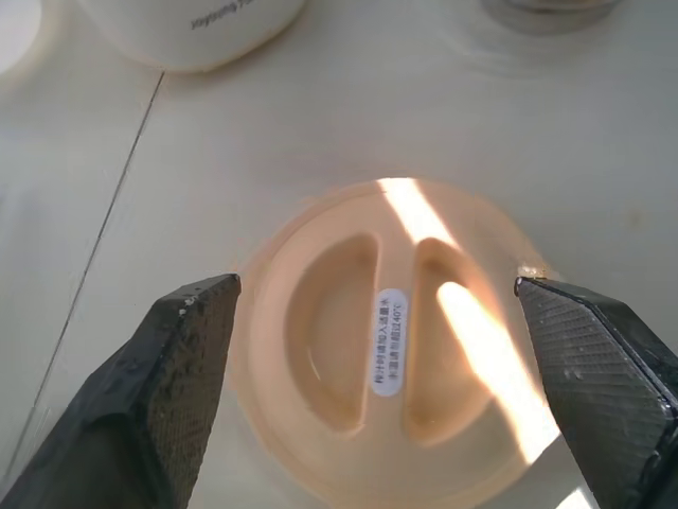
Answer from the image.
Say which is more distant from the camera: the spot at (556, 348) or the spot at (339, 207).
The spot at (339, 207).
Say which is more distant from the camera: the round peach-coloured lid at (391, 388) or the spot at (511, 84).
The spot at (511, 84).
Say which is more distant from the camera: the spot at (164, 314) or the spot at (496, 244).
The spot at (496, 244).
